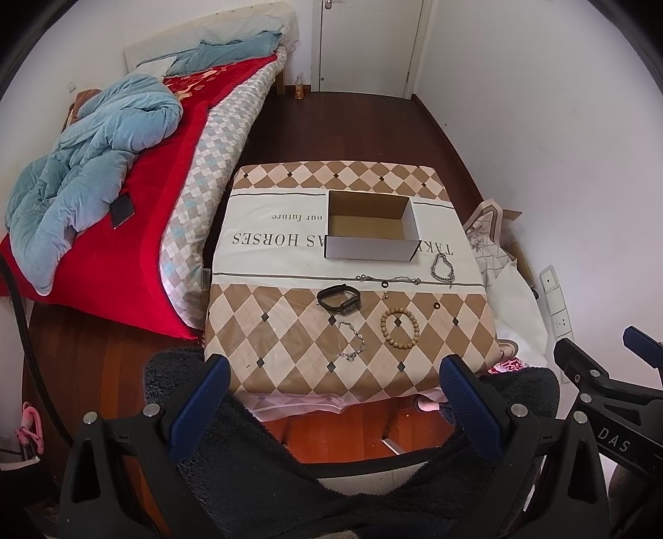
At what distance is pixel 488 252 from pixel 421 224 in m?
0.489

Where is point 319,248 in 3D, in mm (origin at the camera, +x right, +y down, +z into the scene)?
(-28, -66, 512)

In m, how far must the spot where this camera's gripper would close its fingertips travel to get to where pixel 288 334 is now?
0.313

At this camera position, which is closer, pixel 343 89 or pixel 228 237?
pixel 228 237

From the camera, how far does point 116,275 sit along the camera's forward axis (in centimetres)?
44.8

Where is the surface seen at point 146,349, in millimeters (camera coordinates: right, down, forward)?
(-778, 282, 820)

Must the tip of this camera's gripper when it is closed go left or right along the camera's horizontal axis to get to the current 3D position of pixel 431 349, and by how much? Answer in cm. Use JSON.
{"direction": "right", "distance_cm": 17.8}

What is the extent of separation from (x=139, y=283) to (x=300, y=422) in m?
0.630

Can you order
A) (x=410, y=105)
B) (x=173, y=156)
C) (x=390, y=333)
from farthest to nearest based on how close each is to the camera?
(x=410, y=105), (x=173, y=156), (x=390, y=333)

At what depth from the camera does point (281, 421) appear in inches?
28.82

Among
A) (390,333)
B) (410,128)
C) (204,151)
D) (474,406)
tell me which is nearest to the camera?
(474,406)

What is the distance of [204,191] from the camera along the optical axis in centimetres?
57.9

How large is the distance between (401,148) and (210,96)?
1.184 meters

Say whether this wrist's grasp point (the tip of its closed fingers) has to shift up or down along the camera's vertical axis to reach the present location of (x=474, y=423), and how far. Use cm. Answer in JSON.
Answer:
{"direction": "down", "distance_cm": 1.9}

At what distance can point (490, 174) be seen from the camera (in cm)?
106.5

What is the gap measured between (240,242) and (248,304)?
14.6 cm

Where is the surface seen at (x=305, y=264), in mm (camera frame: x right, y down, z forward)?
(-55, -32, 493)

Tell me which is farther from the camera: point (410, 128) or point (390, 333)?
point (410, 128)

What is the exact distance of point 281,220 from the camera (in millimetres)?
541

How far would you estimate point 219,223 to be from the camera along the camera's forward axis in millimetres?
641

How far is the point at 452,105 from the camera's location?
1.284 meters

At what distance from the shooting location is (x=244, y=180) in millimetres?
601

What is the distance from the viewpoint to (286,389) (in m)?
0.386

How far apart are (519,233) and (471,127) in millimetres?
741

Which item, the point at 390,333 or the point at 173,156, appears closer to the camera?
the point at 390,333

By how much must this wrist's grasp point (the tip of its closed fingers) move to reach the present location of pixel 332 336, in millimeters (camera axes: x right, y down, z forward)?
(-1, 61, 301)

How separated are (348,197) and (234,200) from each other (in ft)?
0.912
